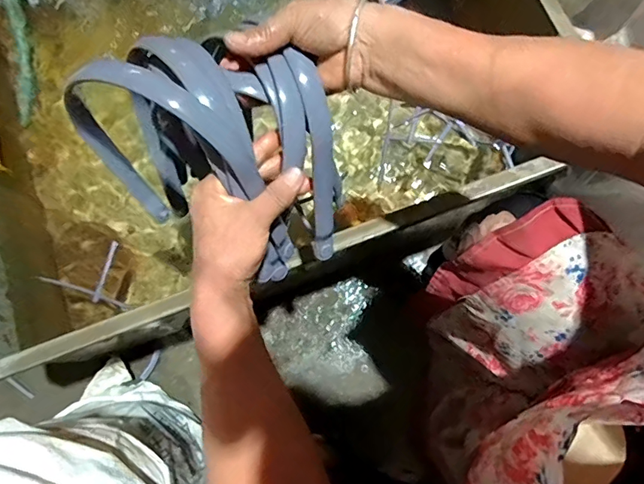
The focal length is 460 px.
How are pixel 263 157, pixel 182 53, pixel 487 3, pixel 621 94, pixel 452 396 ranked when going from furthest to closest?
pixel 487 3 → pixel 452 396 → pixel 263 157 → pixel 182 53 → pixel 621 94

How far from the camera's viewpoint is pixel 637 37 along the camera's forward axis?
535 mm

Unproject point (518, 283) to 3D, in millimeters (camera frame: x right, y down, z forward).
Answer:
(147, 31, 346)

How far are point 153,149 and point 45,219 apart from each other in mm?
400

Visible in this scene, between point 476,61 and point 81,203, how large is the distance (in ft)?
2.248

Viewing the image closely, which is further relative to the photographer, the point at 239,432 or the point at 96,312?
the point at 96,312

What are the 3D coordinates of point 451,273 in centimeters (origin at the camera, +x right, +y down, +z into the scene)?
(10.7, 2.6, 38.2)

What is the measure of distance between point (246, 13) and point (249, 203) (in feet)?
1.647

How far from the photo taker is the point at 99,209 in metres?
0.780

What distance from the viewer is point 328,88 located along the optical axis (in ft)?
1.178

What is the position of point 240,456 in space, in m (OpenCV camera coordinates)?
(-0.051, 0.135, 0.290)

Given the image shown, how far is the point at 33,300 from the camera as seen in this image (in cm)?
66.4

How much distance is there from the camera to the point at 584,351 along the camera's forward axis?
0.353 meters

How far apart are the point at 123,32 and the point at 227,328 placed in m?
0.605

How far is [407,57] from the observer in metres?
0.330

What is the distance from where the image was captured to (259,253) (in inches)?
13.62

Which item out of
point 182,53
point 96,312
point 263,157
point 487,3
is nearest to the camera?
point 182,53

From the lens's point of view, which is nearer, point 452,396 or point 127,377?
point 452,396

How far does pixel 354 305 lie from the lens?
2.643ft

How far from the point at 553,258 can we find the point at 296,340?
532mm

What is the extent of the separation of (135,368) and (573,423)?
75.0cm

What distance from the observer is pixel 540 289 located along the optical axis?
13.44 inches

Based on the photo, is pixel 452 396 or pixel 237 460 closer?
pixel 237 460
